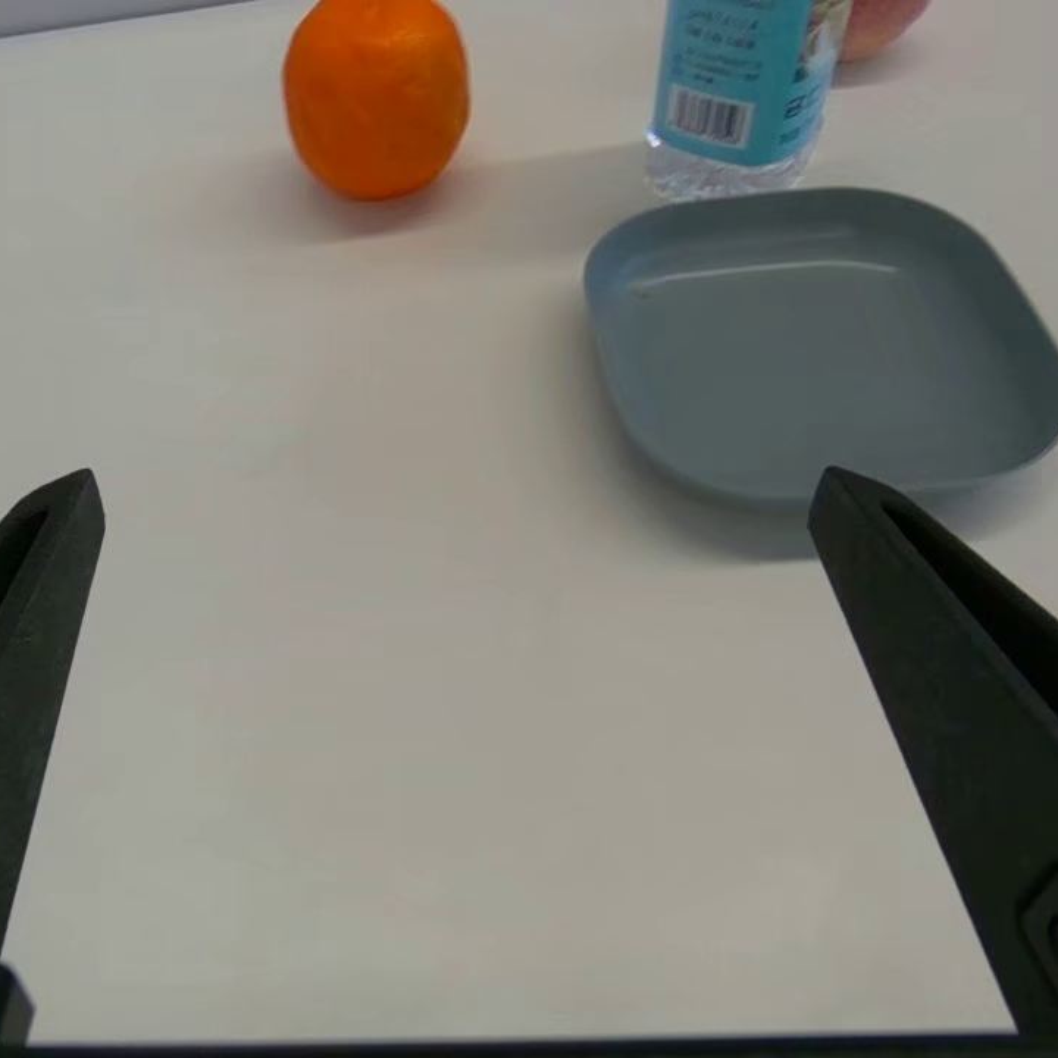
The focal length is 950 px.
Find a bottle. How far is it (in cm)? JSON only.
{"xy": [753, 49], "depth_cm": 32.1}
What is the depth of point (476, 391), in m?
0.33
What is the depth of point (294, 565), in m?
0.29
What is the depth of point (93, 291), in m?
0.38
